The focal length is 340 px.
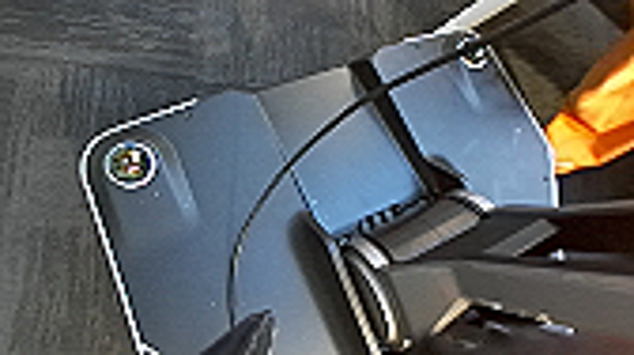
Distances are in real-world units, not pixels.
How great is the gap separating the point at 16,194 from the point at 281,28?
62.4cm

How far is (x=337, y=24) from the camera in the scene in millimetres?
835

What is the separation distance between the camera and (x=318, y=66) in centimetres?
79.6

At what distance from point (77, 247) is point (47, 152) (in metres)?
0.183

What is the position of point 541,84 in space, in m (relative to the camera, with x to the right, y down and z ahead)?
(0.610, -0.272, 0.895)

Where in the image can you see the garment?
(598, 118)

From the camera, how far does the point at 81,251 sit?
59.7 centimetres

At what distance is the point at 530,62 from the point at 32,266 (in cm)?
122.3

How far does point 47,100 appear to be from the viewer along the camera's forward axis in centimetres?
63.4

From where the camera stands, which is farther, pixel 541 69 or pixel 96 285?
pixel 541 69

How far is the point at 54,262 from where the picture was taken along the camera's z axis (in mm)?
584

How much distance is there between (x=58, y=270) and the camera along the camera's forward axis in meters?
0.583

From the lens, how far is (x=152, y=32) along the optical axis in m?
0.717

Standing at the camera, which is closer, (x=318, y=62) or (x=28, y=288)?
(x=28, y=288)

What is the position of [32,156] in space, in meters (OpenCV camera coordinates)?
(-0.507, -0.055, 0.607)

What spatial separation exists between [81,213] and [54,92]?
24.2 centimetres

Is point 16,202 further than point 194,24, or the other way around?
point 194,24

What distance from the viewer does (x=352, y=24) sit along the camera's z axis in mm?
846
